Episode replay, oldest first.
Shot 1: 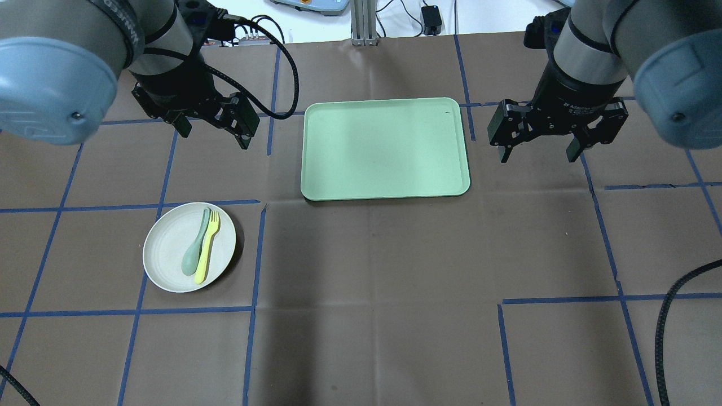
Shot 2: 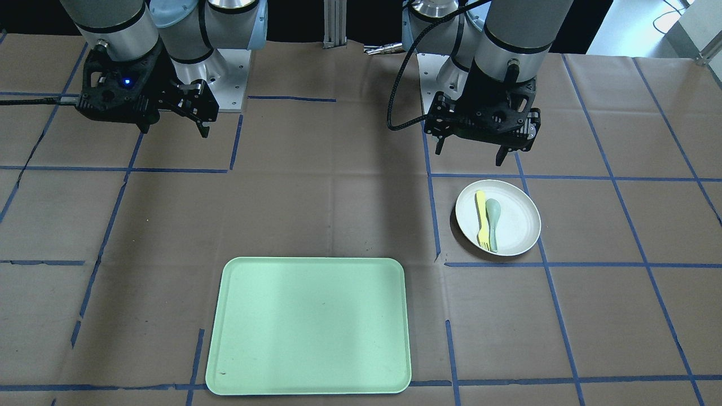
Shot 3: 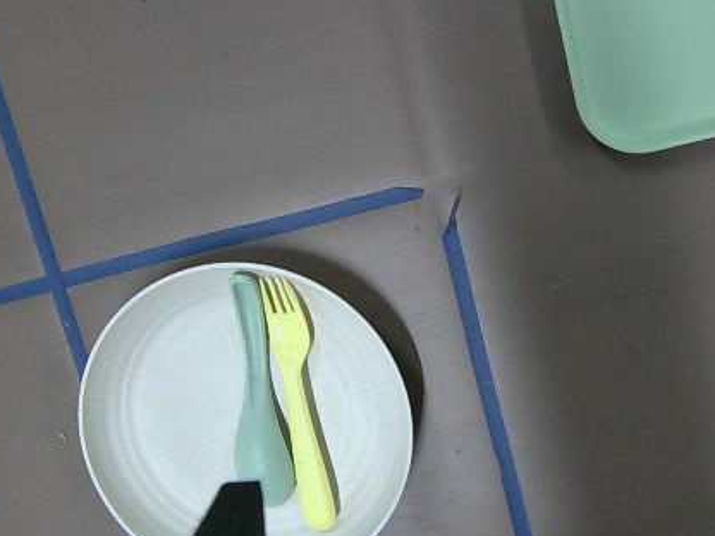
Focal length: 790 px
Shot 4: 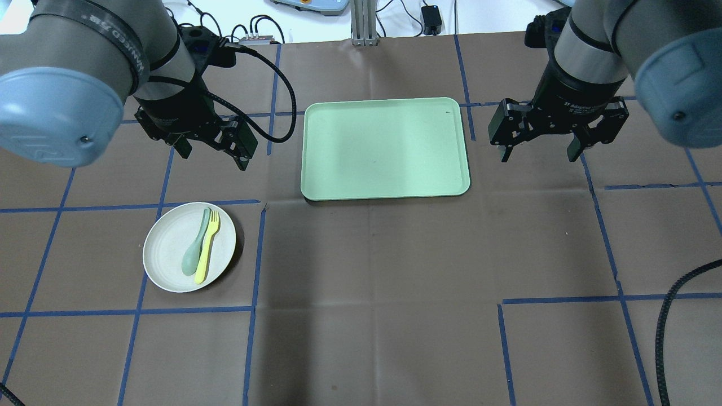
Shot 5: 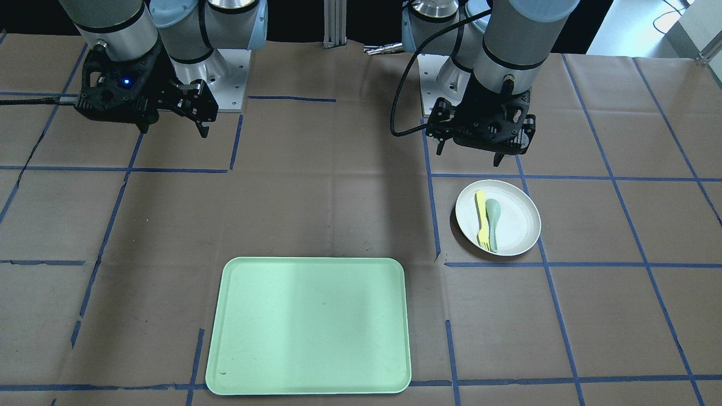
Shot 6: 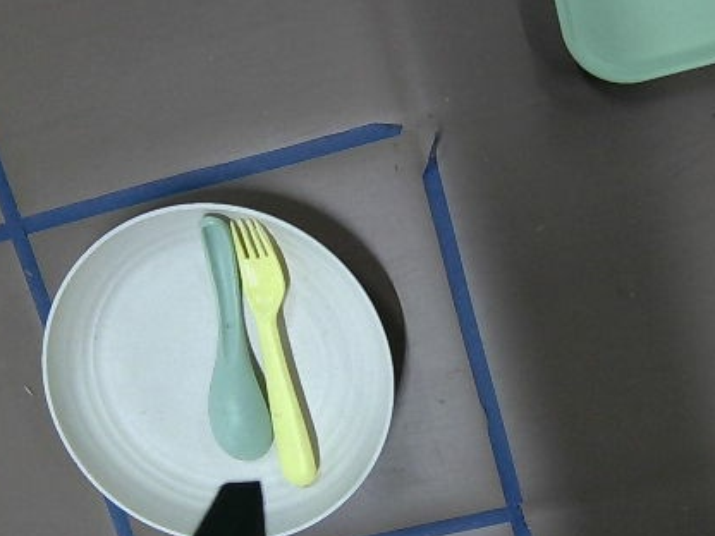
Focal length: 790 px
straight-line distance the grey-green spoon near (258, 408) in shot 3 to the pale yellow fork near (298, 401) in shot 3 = 2.7 centimetres
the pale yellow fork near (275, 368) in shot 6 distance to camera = 46.2 centimetres
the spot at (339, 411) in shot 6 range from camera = 47.3 centimetres
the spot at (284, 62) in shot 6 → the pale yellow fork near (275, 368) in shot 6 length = 17.1 centimetres
